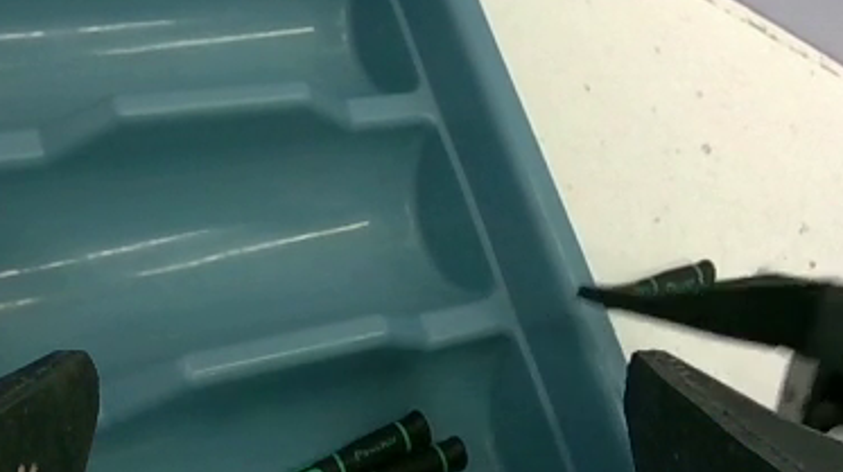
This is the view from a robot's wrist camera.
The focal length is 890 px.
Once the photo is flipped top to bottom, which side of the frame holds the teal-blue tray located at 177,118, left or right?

left

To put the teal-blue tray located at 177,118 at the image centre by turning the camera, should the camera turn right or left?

left

